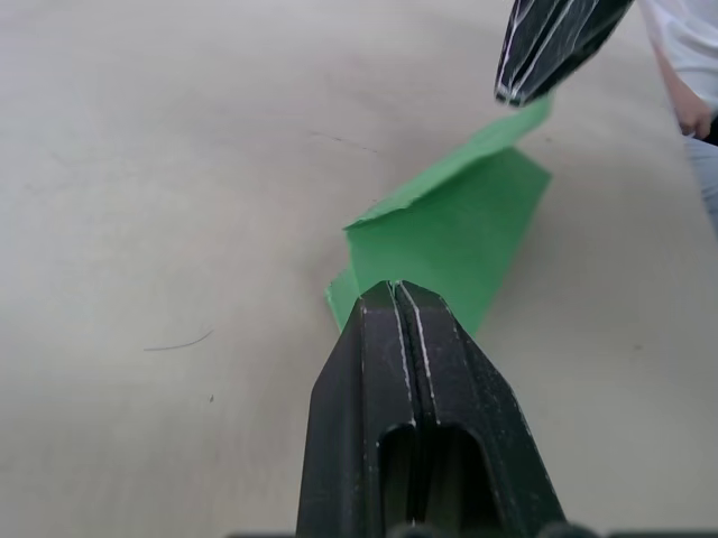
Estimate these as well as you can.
Of the surface at (192, 250) and the surface at (393, 362), which has the smaller depth? Reply in plain English.

The surface at (393, 362) is in front.

What distance separates the surface at (140, 352) from the camera? Round it. Reply in plain English.

I'd estimate 12 centimeters.

What's the z-distance of the surface at (376, 322) from the camera? Round it. Reply in plain English.

Roughly 7 centimeters from the viewpoint.

